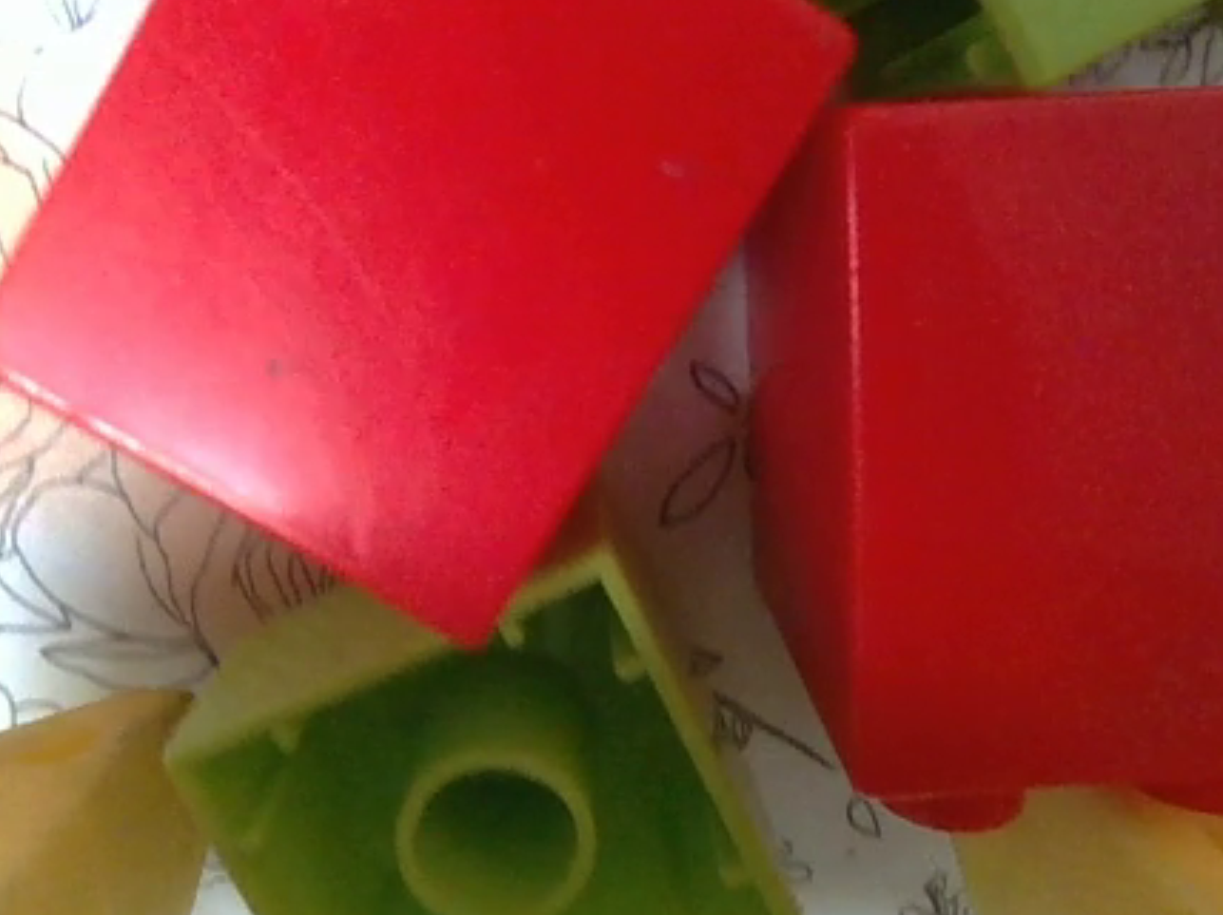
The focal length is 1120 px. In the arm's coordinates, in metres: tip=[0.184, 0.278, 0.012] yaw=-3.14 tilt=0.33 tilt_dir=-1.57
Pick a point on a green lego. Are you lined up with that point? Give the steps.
Green lego: at (508, 819)
Going straight down, the gripper lands at: (578, 736)
Offset right in the image ≈ -0.005 m
Offset up in the image ≈ 0.001 m
Image right, in the arm's axes = (cos(yaw), sin(yaw)) = (cos(-3.14), sin(-3.14)) = (-1.000, -0.002)
Image up, in the arm's axes = (-sin(yaw), cos(yaw)) = (0.002, -1.000)
Move = offset right × image right + offset up × image up = -0.005 × (-1.000, -0.002) + 0.001 × (0.002, -1.000) = (0.005, -0.001) m
Target = tip + move = (0.184, 0.278) + (0.005, -0.001) = (0.189, 0.277) m
Length of the move = √(0.005² + (-0.001)²) = 0.005 m
Lined up (within 0.02 m)? 0.005 < 0.02, so yes
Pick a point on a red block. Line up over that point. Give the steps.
Red block: at (437, 135)
Going straight down, the gripper lands at: (578, 736)
Offset right in the image ≈ -0.007 m
Offset up in the image ≈ 0.048 m
Image right, in the arm's axes = (cos(yaw), sin(yaw)) = (cos(-3.14), sin(-3.14)) = (-1.000, -0.002)
Image up, in the arm's axes = (-sin(yaw), cos(yaw)) = (0.002, -1.000)
Move = offset right × image right + offset up × image up = -0.007 × (-1.000, -0.002) + 0.048 × (0.002, -1.000) = (0.007, -0.048) m
Target = tip + move = (0.184, 0.278) + (0.007, -0.048) = (0.191, 0.230) m
Length of the move = √(0.007² + (-0.048)²) = 0.049 m
Lined up already (within 0.02 m)? 0.049 ≥ 0.02, so no
